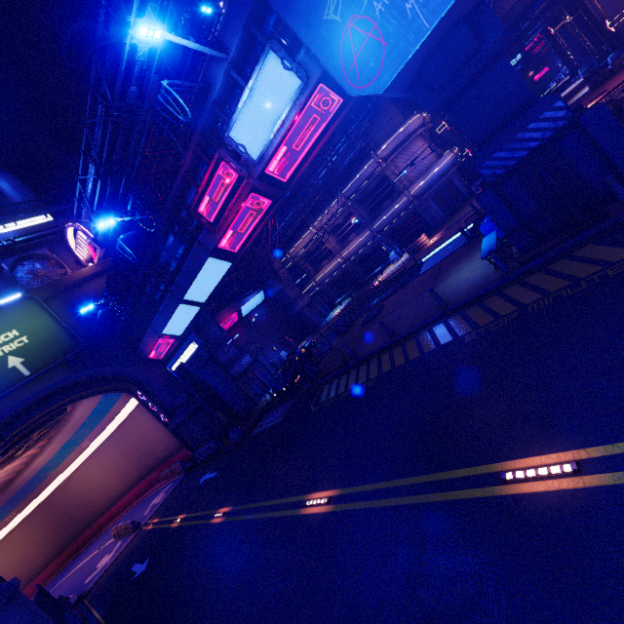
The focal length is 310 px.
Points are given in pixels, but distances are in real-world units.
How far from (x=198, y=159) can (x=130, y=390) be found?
23.2 meters

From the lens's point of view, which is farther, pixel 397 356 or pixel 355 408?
pixel 397 356

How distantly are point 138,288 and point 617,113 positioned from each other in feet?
96.6

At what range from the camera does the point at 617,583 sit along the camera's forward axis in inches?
142

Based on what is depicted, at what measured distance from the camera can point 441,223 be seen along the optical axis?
97.3ft

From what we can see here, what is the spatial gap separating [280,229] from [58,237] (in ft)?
68.1

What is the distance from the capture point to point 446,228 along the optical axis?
87.9 ft

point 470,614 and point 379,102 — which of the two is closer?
point 470,614

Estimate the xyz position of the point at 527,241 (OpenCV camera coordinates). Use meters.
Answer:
(7.99, -2.62, 11.55)

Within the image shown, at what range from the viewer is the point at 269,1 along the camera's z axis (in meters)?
9.44

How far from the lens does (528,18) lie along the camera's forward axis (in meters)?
28.5

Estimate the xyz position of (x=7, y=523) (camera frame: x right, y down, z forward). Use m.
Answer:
(-37.23, 25.79, 38.12)

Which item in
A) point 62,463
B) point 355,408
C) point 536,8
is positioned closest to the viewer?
point 355,408

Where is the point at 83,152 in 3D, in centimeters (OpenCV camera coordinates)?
(-1703, -1187, 2323)

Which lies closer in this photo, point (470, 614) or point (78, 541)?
point (470, 614)

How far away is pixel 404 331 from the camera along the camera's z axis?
14.7m

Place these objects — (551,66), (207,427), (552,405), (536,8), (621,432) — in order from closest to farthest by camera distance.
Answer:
(621,432)
(552,405)
(207,427)
(536,8)
(551,66)

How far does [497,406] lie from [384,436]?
138 inches

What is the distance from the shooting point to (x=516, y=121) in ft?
34.9

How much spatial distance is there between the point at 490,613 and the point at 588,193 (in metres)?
10.9

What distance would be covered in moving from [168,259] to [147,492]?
29.9 m

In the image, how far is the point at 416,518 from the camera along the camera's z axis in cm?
632

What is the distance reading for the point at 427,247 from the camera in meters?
26.4
